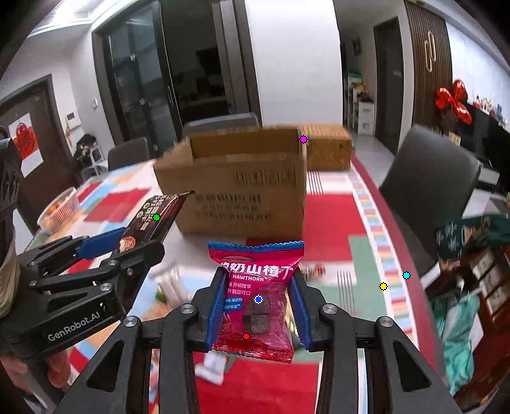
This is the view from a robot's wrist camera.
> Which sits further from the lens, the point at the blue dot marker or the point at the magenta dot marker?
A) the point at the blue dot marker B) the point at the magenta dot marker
B)
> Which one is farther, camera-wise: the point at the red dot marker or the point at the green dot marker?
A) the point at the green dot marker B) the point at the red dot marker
A)
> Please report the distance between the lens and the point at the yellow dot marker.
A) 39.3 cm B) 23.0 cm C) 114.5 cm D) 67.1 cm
B)
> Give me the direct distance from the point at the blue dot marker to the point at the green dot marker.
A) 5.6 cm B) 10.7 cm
B)
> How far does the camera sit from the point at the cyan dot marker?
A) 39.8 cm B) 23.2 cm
B)
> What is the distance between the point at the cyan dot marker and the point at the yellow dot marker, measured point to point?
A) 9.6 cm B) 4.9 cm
B)
